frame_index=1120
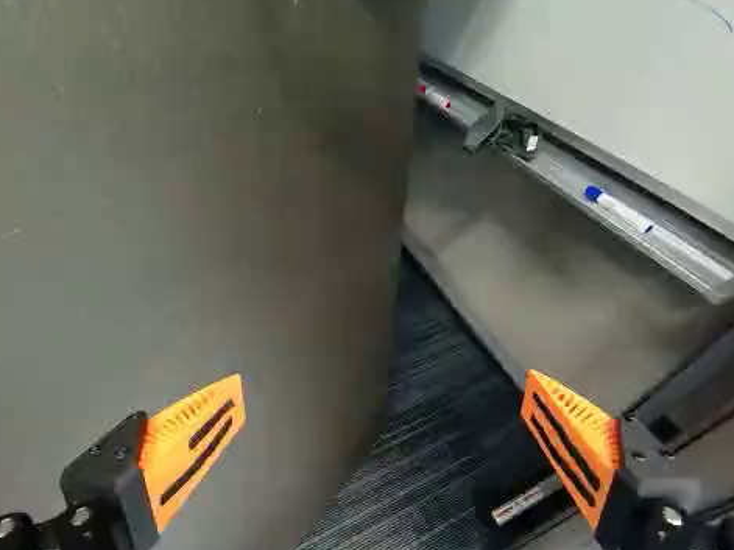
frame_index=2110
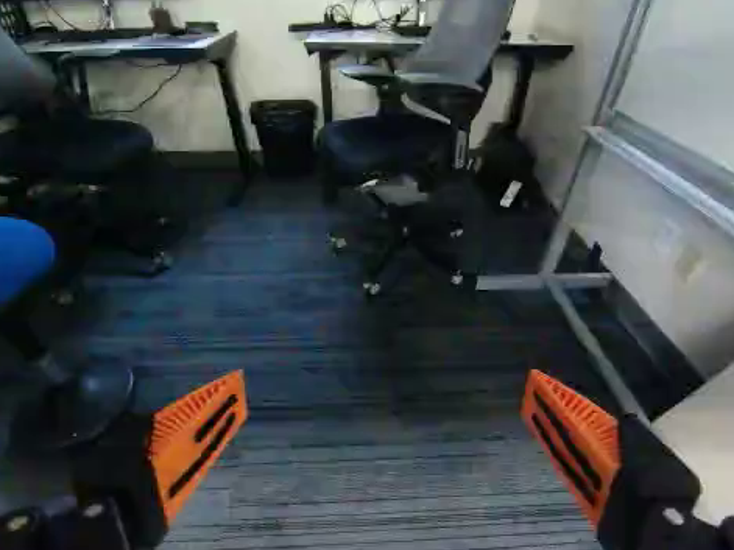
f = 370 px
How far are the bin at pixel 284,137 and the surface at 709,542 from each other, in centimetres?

approximately 236.3 centimeters

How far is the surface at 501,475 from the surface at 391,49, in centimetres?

approximately 169.7 centimeters

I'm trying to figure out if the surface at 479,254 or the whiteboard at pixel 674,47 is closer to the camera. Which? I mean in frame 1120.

the whiteboard at pixel 674,47

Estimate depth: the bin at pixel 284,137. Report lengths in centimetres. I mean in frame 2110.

approximately 221.6 centimeters

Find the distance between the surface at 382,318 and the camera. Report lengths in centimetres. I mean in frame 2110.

approximately 138.5 centimeters

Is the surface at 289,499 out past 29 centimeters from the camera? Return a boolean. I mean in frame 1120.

true

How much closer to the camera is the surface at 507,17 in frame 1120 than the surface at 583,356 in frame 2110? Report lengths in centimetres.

52.5 centimeters

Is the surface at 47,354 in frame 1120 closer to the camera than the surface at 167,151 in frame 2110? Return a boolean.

true

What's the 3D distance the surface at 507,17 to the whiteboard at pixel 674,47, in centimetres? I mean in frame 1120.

approximately 32.1 centimeters

